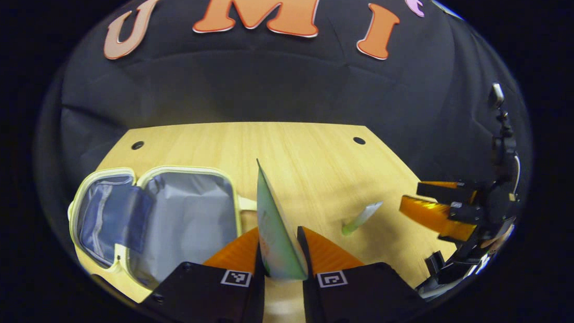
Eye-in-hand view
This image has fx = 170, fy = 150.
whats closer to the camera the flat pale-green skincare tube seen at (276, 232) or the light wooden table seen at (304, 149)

flat pale-green skincare tube

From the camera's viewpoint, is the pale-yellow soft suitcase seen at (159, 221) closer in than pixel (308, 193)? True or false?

True.

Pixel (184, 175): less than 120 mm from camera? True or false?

False.

